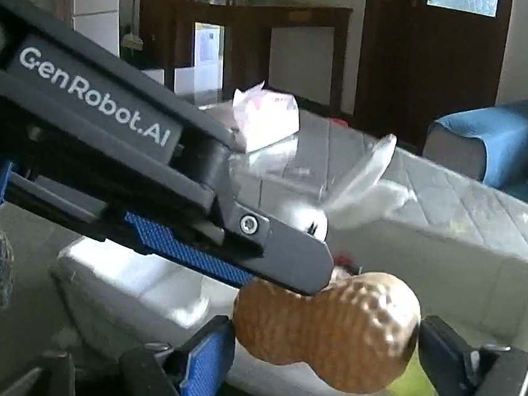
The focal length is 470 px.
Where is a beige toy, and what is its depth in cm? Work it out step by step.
Location: (355, 331)
Edge pixels: (325, 289), (331, 386)
Span in the image = √((331 − 325)² + (386 − 289)²) = 97 px
Physical span ≈ 2.8 cm
Depth = focal length × physical span ÷ span in the image = 470 × 2.8 ÷ 97 = 13.6 cm
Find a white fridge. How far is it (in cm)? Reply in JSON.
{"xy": [93, 5], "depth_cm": 354.7}
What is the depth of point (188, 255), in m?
0.167
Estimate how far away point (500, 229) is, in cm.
49.9
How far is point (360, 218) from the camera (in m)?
0.354
